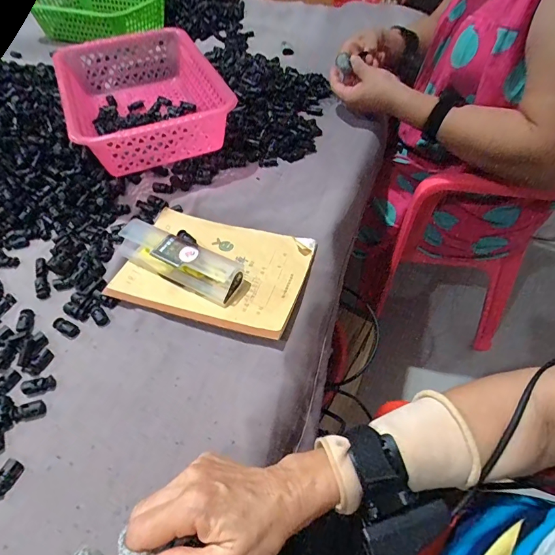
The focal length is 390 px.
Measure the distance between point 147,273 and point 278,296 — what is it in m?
0.15

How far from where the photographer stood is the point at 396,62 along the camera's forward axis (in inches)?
31.06

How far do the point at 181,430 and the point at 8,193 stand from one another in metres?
0.41

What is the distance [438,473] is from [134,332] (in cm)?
31.2

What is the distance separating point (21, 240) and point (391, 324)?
81.6 centimetres

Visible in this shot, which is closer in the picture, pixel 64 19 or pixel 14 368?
pixel 14 368

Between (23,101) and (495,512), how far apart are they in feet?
2.50

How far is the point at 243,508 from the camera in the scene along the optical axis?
0.836 ft

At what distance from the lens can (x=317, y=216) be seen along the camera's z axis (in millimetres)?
504

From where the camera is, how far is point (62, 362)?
1.292 feet

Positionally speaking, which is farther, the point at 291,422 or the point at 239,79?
the point at 239,79

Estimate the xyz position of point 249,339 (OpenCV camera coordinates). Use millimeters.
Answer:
(-29, 64, 401)

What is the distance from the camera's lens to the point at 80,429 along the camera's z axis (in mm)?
350

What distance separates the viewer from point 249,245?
0.47 m

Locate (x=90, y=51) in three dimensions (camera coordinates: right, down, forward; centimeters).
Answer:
(-30.6, -36.9, 63.8)

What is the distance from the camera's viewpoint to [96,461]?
1.092 feet

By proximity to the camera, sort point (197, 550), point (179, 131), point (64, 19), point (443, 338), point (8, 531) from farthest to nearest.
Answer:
point (443, 338), point (64, 19), point (179, 131), point (8, 531), point (197, 550)

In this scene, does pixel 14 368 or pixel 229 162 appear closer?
pixel 14 368

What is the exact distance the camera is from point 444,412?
0.30 meters

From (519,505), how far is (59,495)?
376mm

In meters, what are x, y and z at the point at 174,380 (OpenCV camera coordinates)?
(-0.101, 0.100, 0.379)

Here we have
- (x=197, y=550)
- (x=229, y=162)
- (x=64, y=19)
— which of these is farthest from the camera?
(x=64, y=19)

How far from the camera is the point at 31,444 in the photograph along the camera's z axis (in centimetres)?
34.2
